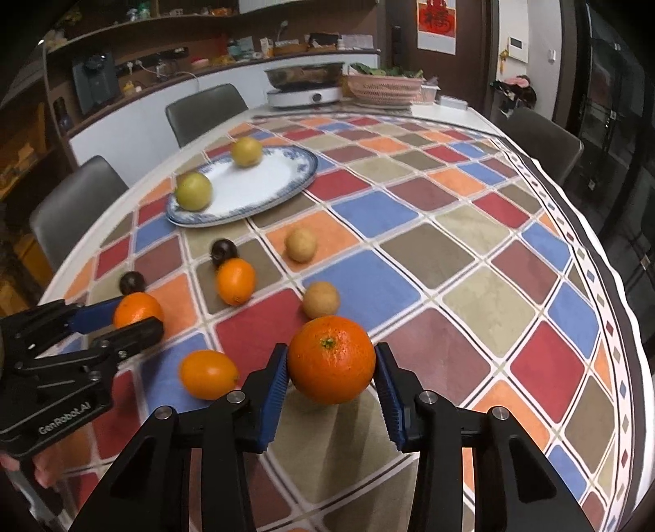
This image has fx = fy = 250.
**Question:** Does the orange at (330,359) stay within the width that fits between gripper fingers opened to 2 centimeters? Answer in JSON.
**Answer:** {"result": false}

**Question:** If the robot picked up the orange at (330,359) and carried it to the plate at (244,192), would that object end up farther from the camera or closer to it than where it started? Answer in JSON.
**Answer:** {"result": "farther"}

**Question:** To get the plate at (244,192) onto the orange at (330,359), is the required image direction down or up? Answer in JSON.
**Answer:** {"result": "down"}

